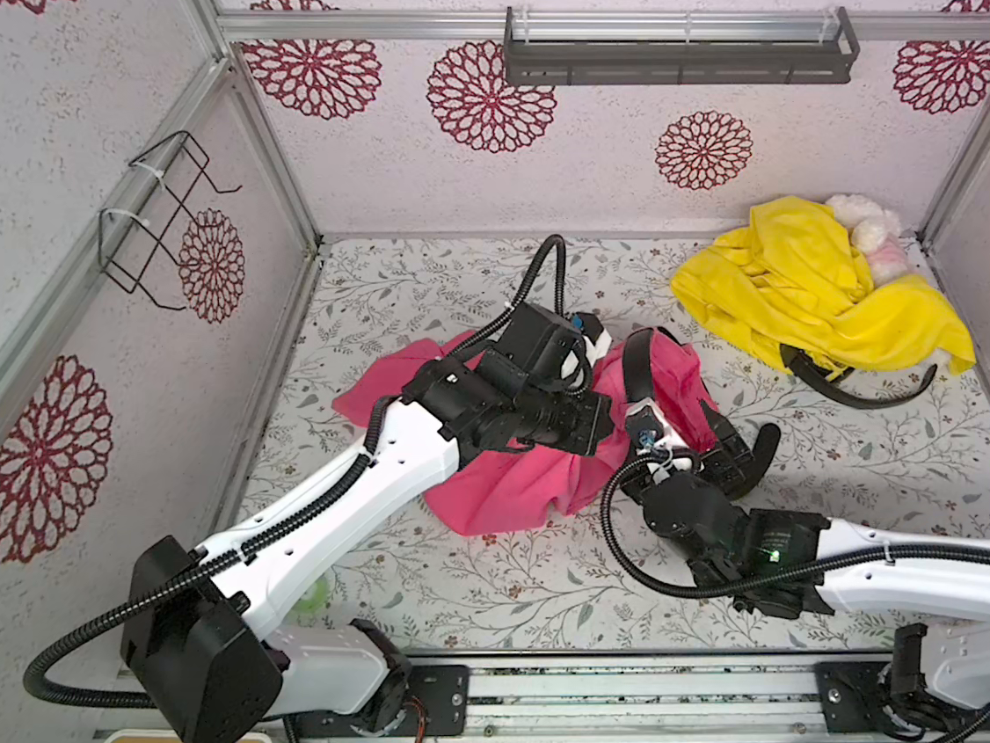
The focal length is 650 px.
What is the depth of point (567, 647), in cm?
79.3
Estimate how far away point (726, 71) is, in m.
0.90
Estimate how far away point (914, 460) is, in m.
0.95
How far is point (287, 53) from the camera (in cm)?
99.0
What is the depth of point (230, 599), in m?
0.41
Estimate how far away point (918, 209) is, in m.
1.24
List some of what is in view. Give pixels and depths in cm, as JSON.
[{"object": "white pink plush toy", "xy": [873, 229], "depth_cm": 102.6}]
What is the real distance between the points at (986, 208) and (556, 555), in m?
0.92
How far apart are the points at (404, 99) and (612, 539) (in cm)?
76.8
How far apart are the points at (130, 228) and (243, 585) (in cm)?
52.5
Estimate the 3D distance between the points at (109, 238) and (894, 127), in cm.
113.3
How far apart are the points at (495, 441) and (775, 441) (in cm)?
52.6
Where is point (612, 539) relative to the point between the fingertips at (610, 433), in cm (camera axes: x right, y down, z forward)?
-0.2, 7.4, -13.6
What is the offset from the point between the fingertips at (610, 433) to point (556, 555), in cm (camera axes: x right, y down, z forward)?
-6.9, 18.2, 10.2
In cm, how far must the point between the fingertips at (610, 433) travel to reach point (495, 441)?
23.2
